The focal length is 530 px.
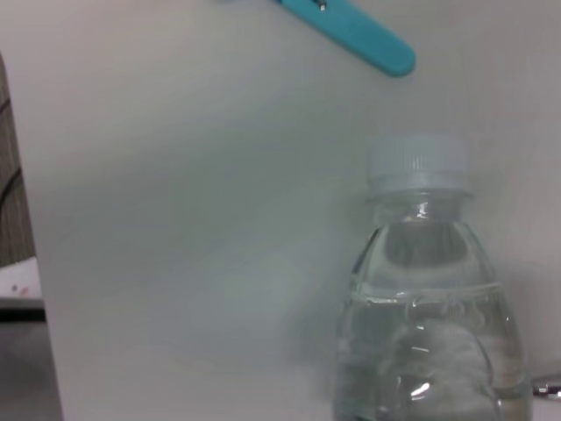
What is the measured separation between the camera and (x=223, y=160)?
0.255 metres

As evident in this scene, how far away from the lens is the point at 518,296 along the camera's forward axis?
0.216 m

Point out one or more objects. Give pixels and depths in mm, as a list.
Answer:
- white screw cap (415, 162): 224 mm

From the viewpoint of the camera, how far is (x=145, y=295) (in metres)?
0.253

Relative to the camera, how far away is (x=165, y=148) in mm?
263

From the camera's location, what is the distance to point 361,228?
23.5 cm

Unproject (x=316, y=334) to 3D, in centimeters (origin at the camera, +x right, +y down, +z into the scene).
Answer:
(1.3, 5.3, 23.1)

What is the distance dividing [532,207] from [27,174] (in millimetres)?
243

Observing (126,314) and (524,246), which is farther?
(126,314)

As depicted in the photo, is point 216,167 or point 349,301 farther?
point 216,167

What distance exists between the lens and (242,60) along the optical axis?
0.262 metres

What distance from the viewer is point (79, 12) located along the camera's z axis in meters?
0.288

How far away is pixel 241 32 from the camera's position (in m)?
0.264

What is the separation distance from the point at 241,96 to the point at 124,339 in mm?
129

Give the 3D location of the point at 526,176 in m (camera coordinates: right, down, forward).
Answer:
(0.100, -0.015, 0.223)

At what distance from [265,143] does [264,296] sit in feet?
0.236

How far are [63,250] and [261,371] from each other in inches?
4.60
